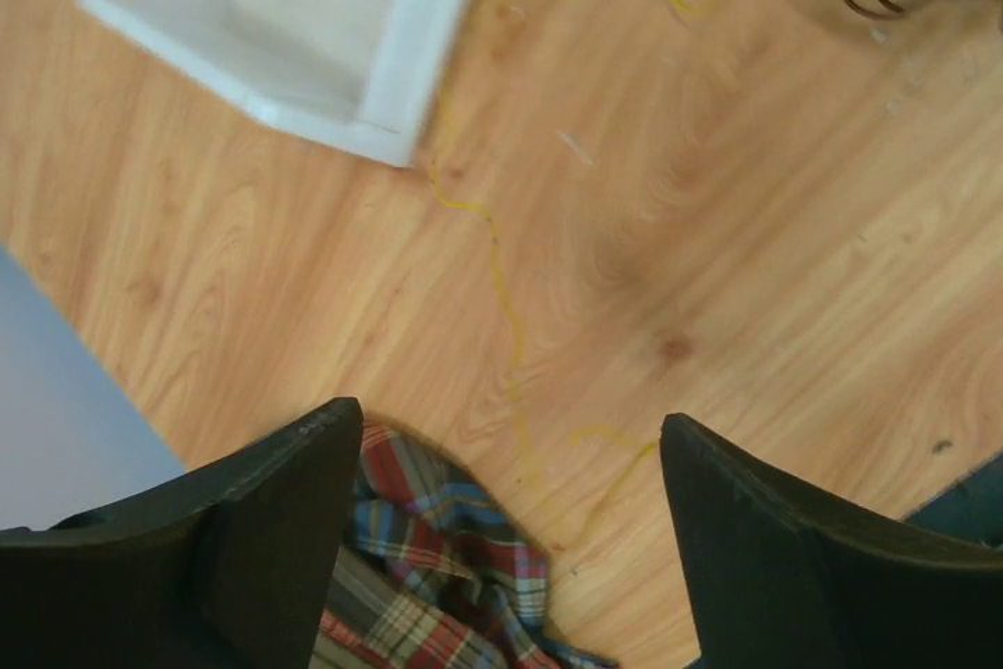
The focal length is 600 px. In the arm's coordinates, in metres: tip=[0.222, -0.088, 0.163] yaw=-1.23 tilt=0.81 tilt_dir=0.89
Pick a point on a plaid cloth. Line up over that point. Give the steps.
Plaid cloth: at (438, 588)
Where the gripper would land: (670, 326)
Gap right in the image: about -0.106 m
Gap up in the image: about -0.151 m
Image right, in the arm's axes = (cos(yaw), sin(yaw)) = (cos(-1.23), sin(-1.23)) = (0.334, -0.942)
Image up, in the arm's axes = (-sin(yaw), cos(yaw)) = (0.942, 0.334)
Move = gap right * image right + gap up * image up = -0.106 * (0.334, -0.942) + (-0.151) * (0.942, 0.334) = (-0.178, 0.049) m
Goal = tip + move = (0.222, -0.088) + (-0.178, 0.049) = (0.044, -0.039) m
Length of the move = sqrt((-0.178)^2 + 0.049^2) = 0.185 m
Already lined up (within 0.02 m)? 0.185 >= 0.02, so no
